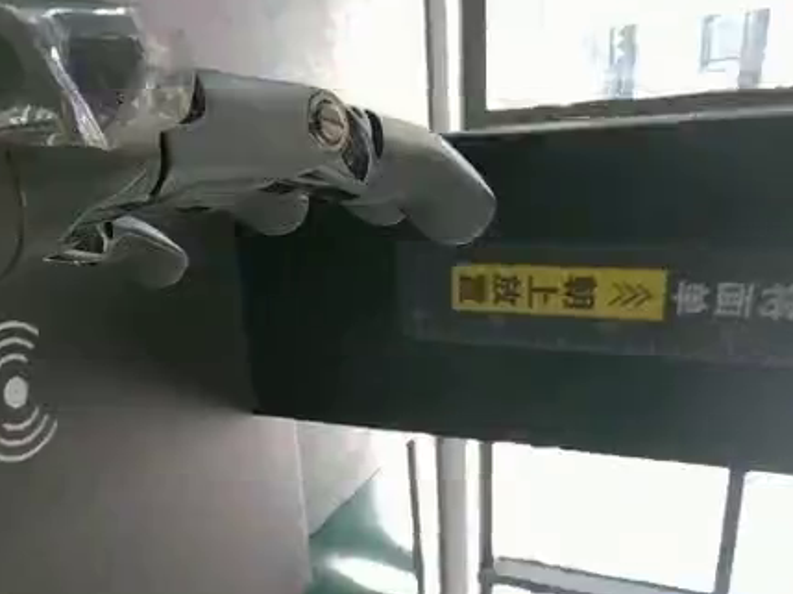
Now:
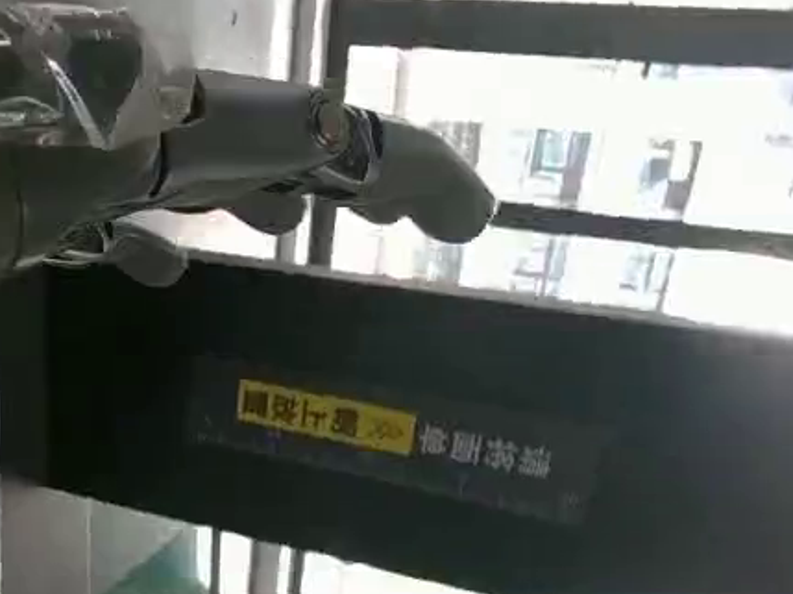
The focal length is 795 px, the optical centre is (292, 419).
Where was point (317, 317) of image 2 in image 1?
[524, 179]
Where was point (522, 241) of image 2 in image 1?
hidden
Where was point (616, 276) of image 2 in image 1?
out of view
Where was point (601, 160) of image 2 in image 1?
[785, 37]
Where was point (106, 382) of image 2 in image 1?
[305, 294]
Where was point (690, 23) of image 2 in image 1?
out of view
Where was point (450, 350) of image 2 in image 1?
[704, 186]
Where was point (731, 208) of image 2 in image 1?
out of view
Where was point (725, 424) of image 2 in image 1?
out of view
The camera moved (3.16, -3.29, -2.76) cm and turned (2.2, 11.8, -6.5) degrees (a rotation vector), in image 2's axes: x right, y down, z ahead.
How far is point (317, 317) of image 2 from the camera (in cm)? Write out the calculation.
In image 1: (524, 179)
Lens distortion: small
With the camera's turn undone = (524, 179) rotated by (-2.2, -11.8, 6.5) degrees = (375, 238)
Parallax in y = 238 - 317 = -79 px
Pixels from centre = 238 - 419 = -181 px
Depth = (focal length × move down - pixels from centre × move ahead) / parallax = (795 × (-3.29) - (-181) × (-2.76)) / (-79) = (-2615.55 - 499.56) / (-79) = -3115.11 / (-79) = 39.4 cm
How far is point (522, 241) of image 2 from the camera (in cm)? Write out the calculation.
In image 1: hidden, so can't triangulate
Depth by eye ≈ 244.8 cm
